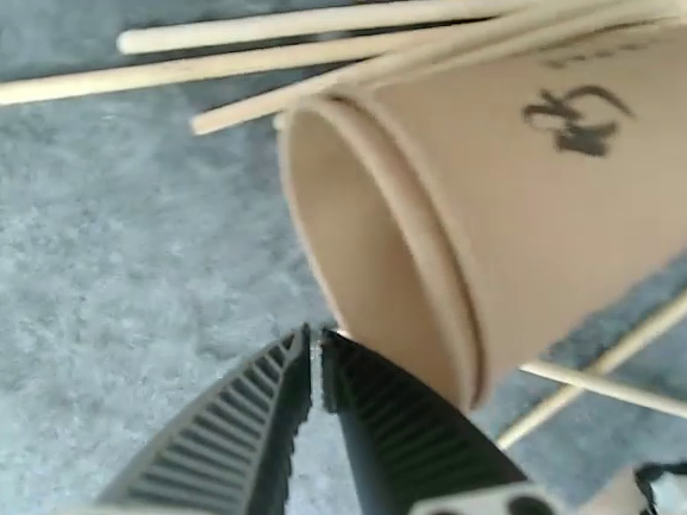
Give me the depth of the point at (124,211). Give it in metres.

0.171 metres.

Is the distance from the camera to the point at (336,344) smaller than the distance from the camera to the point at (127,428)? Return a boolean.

True

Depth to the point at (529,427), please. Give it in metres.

0.214 metres.

